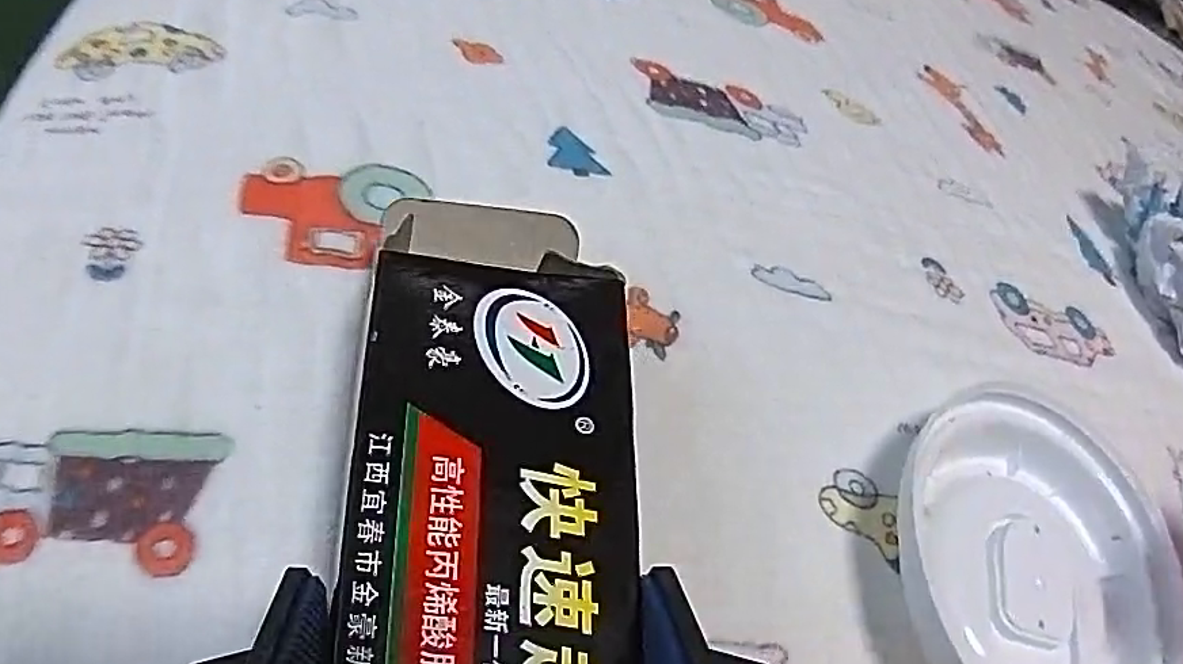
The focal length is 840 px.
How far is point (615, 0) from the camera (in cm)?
26.9
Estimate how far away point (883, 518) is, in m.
0.171
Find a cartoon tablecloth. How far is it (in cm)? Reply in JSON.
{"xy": [611, 46], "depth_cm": 25.1}
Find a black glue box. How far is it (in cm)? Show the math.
Location: (495, 575)
Endpoints: (340, 561), (641, 576)
Apparent span = sqrt((641 - 340)**2 + (576 - 561)**2) = 301 px
Physical span ~ 4.3 cm
Depth = focal length * physical span / apparent span = 840 * 4.3 / 301 = 12.0 cm
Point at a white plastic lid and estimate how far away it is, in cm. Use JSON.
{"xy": [1045, 575], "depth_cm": 16.7}
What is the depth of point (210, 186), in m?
0.188
